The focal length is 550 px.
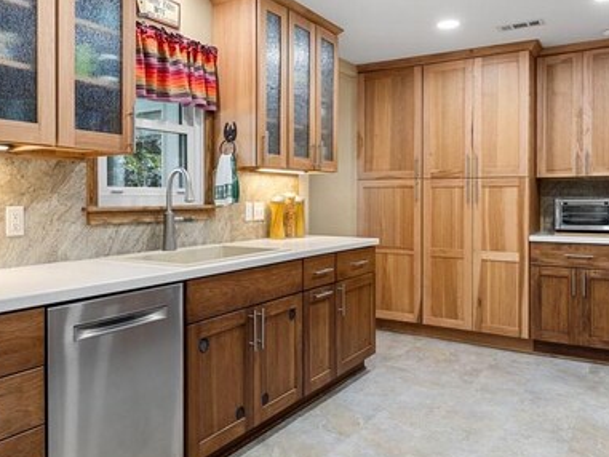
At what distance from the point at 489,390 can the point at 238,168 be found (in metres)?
2.10

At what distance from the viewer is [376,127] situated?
5.08 meters

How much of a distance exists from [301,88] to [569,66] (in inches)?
93.7

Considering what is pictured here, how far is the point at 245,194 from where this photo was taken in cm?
356

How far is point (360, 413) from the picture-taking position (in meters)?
3.12

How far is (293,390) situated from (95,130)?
65.8 inches

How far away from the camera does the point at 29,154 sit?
7.06 ft

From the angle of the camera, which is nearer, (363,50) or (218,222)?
(218,222)

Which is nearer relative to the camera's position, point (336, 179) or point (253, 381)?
point (253, 381)

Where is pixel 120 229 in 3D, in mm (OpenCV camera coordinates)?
(-918, 3, 2653)

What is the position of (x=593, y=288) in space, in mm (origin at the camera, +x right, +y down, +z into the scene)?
(2110, 433, 4218)

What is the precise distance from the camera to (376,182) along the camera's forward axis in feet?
16.7

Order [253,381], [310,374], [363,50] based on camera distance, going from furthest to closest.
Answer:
[363,50], [310,374], [253,381]

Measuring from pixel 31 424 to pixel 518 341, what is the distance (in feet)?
12.8

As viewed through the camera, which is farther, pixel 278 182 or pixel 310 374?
pixel 278 182

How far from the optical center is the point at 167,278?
6.73ft

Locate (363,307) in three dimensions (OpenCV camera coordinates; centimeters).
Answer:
(38, 52, 366)

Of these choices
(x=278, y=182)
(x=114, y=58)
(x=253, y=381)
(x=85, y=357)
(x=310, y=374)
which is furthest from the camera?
(x=278, y=182)

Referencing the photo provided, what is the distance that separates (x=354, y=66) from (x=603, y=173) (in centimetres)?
226

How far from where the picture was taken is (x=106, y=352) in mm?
1816

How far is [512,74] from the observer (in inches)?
176

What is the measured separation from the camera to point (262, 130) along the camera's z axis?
3.19 m

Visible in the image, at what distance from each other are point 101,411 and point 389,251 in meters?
3.55
